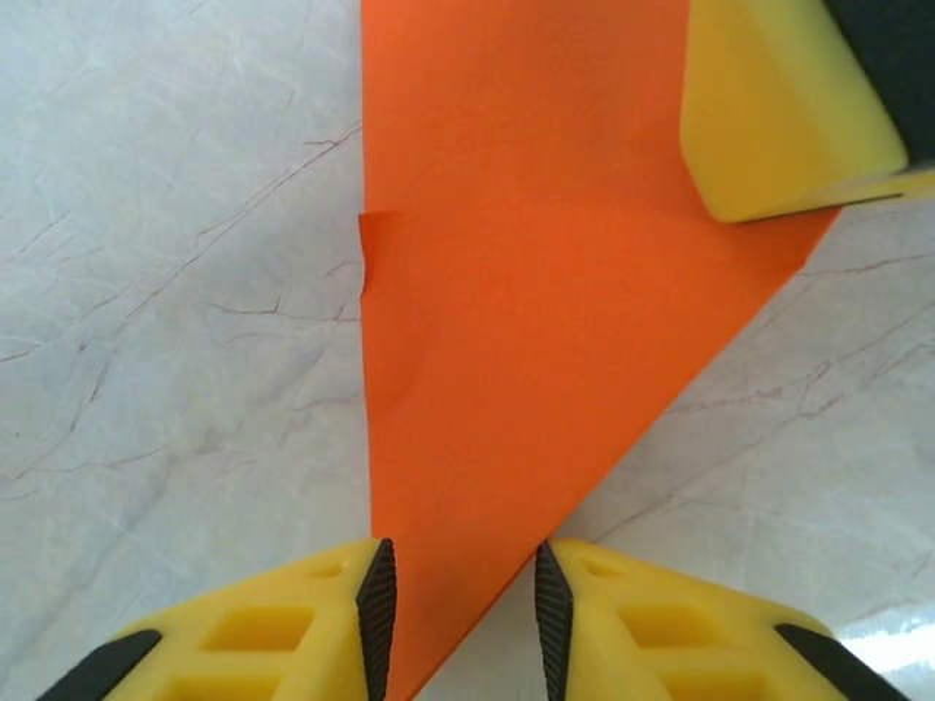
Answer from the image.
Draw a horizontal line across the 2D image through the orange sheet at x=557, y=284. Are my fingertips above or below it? below
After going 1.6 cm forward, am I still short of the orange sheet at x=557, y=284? yes
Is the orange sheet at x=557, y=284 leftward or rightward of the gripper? right
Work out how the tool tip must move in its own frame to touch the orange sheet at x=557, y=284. right 1.8 cm, up 3.6 cm, forward 3.6 cm
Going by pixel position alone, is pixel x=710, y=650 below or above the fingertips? below
